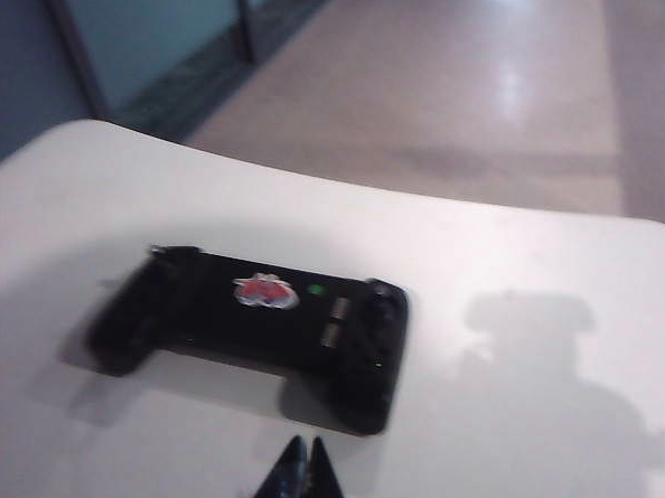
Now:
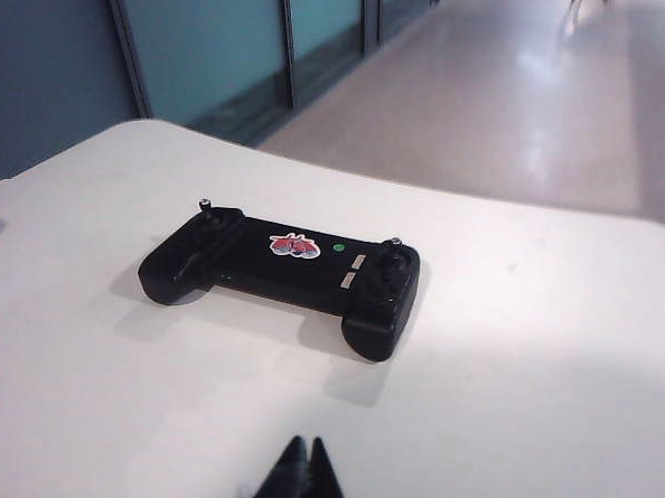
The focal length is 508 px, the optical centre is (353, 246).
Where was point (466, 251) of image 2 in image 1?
[457, 273]
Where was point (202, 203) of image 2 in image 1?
[151, 249]
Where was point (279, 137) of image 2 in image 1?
[241, 96]
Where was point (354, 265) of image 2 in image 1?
[335, 313]
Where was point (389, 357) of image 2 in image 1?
[382, 428]
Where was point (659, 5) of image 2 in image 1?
out of view
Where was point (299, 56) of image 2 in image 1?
[255, 3]
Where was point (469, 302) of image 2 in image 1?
[466, 343]
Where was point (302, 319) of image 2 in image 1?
[281, 381]
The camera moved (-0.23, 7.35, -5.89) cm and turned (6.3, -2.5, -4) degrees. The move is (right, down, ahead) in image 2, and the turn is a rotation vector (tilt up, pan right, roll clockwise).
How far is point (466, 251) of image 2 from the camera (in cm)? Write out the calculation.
Match in image 1: (457, 273)
Lens distortion: small
Corrected for the turn = (457, 273) rotated by (-6.3, 2.5, 4) degrees = (478, 338)
Shift in y = 338 - 251 = 87 px
Pixels from centre = 338 - 246 = 92 px
Depth = (focal length * move down - pixels from centre * move ahead) / shift = (508 * 7.35 - 92 * (-5.89)) / 87 = (3733.8 - (-541.88)) / 87 = 4275.68 / 87 = 49.1 cm
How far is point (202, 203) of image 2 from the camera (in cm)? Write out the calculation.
Match in image 1: (151, 249)
Lens distortion: small
Corrected for the turn = (151, 249) rotated by (-6.3, 2.5, 4) degrees = (174, 291)
Shift in y = 291 - 203 = 88 px
Pixels from centre = 291 - 246 = 45 px
Depth = (focal length * move down - pixels from centre * move ahead) / shift = (508 * 7.35 - 45 * (-5.89)) / 88 = (3733.8 - (-265.05)) / 88 = 3998.85 / 88 = 45.4 cm
